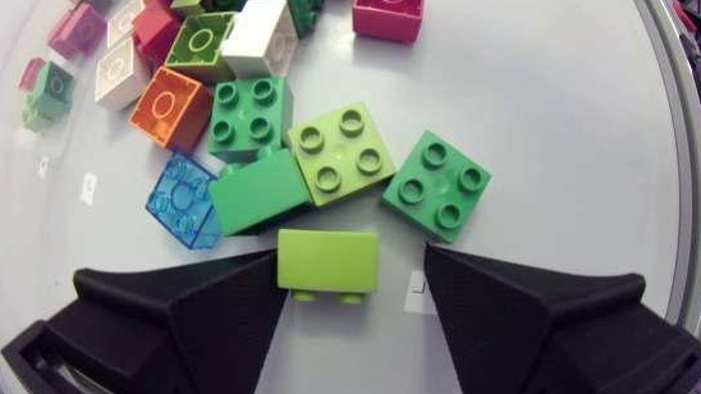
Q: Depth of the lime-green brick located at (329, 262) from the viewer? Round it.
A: About 0.08 m.
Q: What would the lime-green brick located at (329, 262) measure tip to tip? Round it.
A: About 0.03 m.
